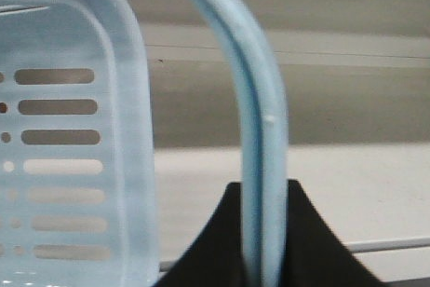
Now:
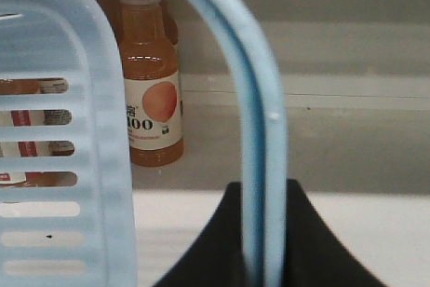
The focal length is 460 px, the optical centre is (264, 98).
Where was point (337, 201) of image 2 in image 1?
[187, 158]
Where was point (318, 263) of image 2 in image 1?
on the gripper
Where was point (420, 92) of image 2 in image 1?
[273, 47]
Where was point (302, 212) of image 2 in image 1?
on the gripper
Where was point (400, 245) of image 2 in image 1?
hidden
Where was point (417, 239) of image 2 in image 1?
hidden
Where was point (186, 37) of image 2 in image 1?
out of view
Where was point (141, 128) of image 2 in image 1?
out of view
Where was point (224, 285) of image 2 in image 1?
on the gripper
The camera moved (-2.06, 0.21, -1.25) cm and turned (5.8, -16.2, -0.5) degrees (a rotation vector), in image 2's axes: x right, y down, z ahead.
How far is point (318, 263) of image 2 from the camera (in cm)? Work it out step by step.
Match in image 1: it moves with the camera, so can't triangulate
Depth by eye ≈ 7.8 cm
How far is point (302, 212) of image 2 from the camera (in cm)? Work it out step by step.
Match in image 1: it moves with the camera, so can't triangulate
Depth by eye ≈ 9.6 cm
